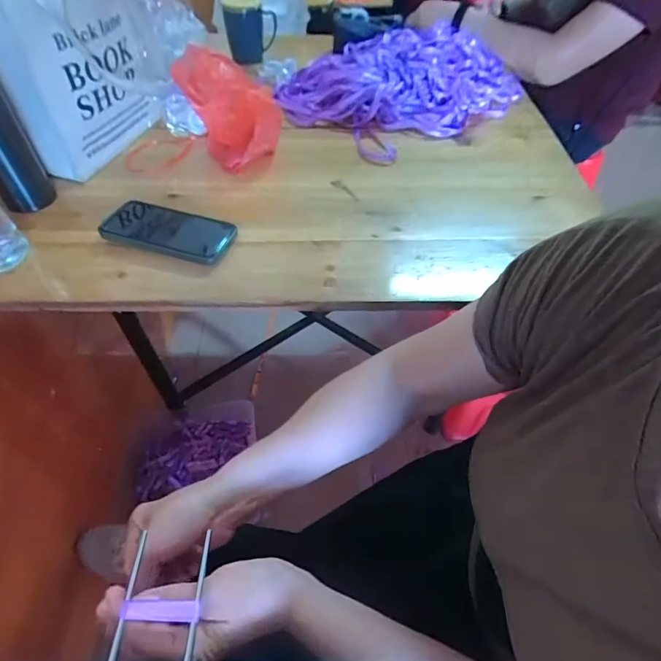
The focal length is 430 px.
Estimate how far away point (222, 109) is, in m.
0.602
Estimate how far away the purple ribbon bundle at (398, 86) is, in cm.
79.1
